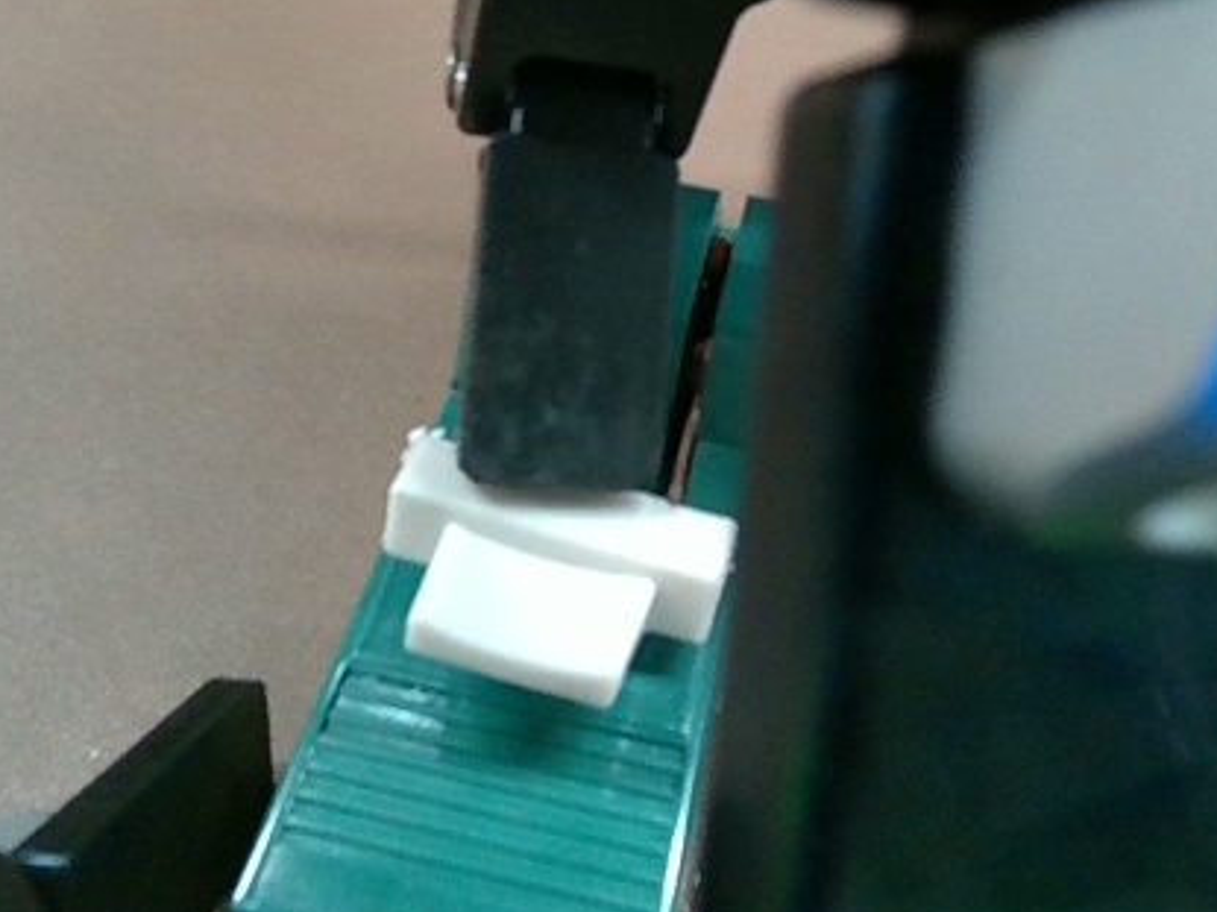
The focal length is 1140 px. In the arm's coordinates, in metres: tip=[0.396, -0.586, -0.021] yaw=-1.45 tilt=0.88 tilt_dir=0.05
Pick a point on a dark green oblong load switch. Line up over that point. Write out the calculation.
Dark green oblong load switch: pixel (479, 796)
Going straight down, the gripper lands at: (606, 738)
Offset right in the image: about -0.014 m
Offset up in the image: about -0.024 m
Image right, in the arm's axes = (cos(yaw), sin(yaw)) = (cos(-1.45), sin(-1.45)) = (0.121, -0.993)
Image up, in the arm's axes = (-sin(yaw), cos(yaw)) = (0.993, 0.121)
Move = offset right * image right + offset up * image up = -0.014 * (0.121, -0.993) + (-0.024) * (0.993, 0.121) = (-0.026, 0.011) m
Goal = tip + move = (0.396, -0.586) + (-0.026, 0.011) = (0.370, -0.575) m
Distance to move = sqrt((-0.026)^2 + 0.011^2) = 0.028 m
Already lined up (within 0.02 m)? 0.028 >= 0.02, so no
